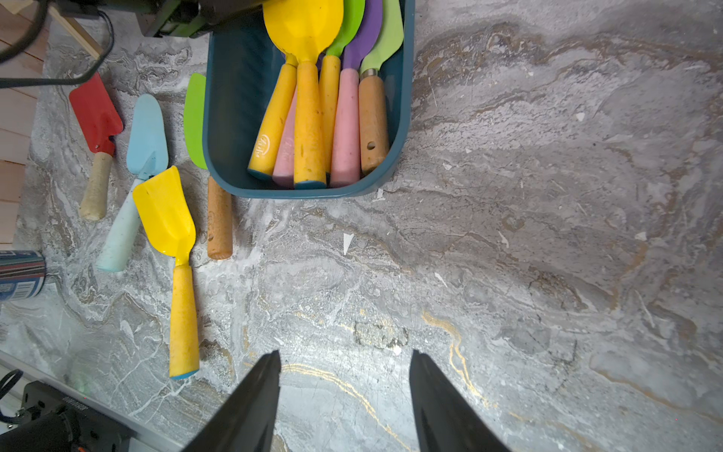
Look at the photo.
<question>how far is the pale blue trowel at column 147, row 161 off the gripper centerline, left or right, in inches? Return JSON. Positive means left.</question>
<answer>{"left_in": 10}</answer>
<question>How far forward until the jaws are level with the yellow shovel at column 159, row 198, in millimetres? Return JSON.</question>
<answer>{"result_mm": 197}</answer>
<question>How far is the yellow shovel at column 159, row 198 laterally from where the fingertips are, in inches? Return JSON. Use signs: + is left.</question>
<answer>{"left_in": 8}</answer>
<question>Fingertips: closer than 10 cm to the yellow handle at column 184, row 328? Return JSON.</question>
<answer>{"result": false}</answer>
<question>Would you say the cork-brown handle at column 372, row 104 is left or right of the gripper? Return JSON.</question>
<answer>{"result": "right"}</answer>
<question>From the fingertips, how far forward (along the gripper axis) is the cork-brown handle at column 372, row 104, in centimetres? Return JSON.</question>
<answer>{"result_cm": 15}</answer>
